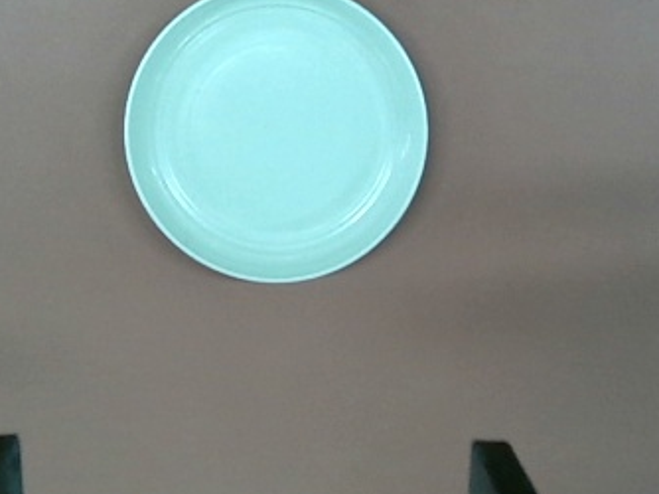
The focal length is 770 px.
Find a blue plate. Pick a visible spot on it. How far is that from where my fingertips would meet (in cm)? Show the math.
Where the fingertips would meet: pixel (252, 457), depth ≈ 16.4 cm
Blue plate: pixel (279, 127), depth ≈ 52.1 cm
Ahead = object depth - fingertip depth = 52.1 - 16.4 = 35.7 cm
Right of the fingertips ≈ -0.5 cm
Down from the fingertips ≈ -9.5 cm
Total distance = sqrt(ahead^2 + right^2 + down^2) = sqrt(35.7^2 + (-0.5)^2 + (-9.5)^2) = 36.9 cm
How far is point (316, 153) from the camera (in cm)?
52.4
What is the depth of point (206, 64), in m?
0.512
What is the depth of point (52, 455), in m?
0.564
